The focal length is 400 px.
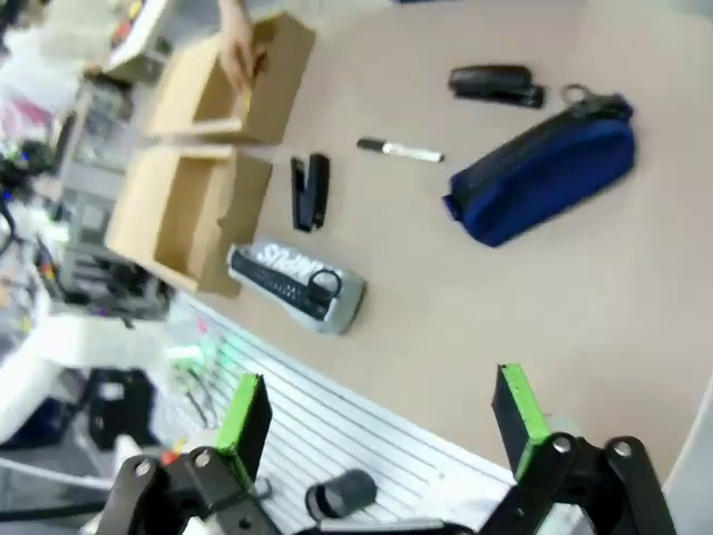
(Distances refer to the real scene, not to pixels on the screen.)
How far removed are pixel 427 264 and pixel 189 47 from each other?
749 millimetres

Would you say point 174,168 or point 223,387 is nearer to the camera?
point 174,168

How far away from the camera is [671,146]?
0.335 m

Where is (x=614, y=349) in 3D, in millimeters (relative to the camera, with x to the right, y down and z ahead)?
(266, 77, 359)

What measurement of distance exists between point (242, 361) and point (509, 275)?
0.640 metres

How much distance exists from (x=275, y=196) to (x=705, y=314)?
0.634m

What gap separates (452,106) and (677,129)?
11.45 inches

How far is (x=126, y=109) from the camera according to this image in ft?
10.531

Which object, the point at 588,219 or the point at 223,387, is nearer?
the point at 588,219

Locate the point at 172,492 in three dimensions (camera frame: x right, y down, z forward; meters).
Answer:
(-0.048, 0.057, 0.088)

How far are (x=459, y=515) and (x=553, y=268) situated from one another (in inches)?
15.01

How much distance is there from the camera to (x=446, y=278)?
1.569ft

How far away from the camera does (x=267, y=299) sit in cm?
64.5

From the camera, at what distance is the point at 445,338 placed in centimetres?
47.0

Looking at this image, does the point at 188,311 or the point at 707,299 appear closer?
the point at 707,299

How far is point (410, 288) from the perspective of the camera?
505mm

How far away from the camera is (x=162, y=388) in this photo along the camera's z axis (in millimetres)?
907

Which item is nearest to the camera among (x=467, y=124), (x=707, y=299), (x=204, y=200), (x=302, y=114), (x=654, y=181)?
(x=707, y=299)

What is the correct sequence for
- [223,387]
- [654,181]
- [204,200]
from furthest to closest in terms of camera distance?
1. [223,387]
2. [204,200]
3. [654,181]

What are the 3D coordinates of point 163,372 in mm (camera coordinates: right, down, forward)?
(-460, 232, 872)

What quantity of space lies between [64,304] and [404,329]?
86.72 inches

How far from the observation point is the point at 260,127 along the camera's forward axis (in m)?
0.639

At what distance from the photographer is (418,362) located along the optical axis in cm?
48.5
